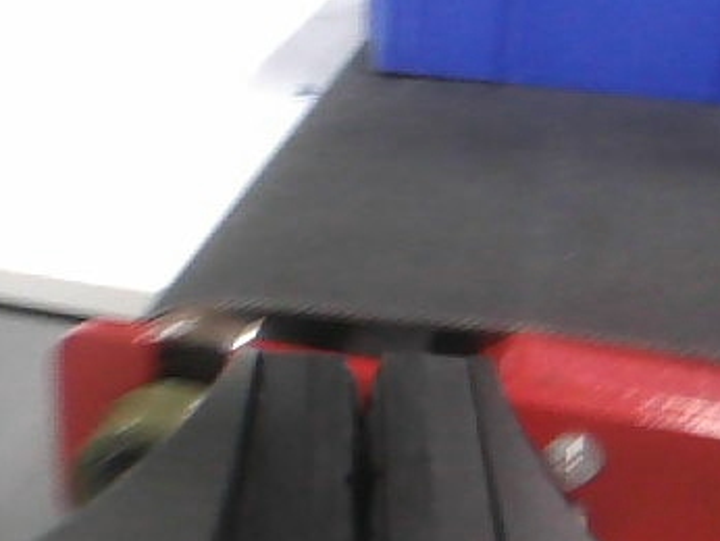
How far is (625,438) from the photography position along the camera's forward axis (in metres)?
0.343

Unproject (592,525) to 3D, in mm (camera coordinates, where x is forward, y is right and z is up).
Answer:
(348, 76, -84)

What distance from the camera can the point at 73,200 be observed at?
52.4cm

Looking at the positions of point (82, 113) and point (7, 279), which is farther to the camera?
point (82, 113)

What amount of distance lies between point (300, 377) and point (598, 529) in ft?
0.843

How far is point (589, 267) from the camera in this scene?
0.439 m

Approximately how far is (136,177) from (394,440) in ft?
1.511

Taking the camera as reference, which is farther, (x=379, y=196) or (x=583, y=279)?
(x=379, y=196)

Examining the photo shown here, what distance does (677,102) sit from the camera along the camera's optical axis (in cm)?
62.0

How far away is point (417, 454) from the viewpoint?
0.102 meters

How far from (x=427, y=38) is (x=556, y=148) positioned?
0.382 feet

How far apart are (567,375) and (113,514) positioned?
11.44 inches

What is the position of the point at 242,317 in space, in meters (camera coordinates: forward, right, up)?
(0.387, -0.044, -0.018)

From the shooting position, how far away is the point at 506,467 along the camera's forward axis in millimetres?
102

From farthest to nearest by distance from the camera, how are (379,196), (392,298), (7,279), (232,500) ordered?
(379,196)
(7,279)
(392,298)
(232,500)

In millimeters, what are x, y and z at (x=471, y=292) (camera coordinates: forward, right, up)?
(419, 45, -9)

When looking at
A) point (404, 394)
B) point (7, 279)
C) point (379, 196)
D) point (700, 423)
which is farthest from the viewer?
point (379, 196)

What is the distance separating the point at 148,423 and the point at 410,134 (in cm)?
27.9

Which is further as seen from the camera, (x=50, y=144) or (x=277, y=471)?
(x=50, y=144)

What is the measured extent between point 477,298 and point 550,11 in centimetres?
25.5

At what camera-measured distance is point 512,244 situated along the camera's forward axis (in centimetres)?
45.7

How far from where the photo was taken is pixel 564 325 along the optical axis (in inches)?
15.52

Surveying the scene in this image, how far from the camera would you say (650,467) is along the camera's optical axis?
344 mm
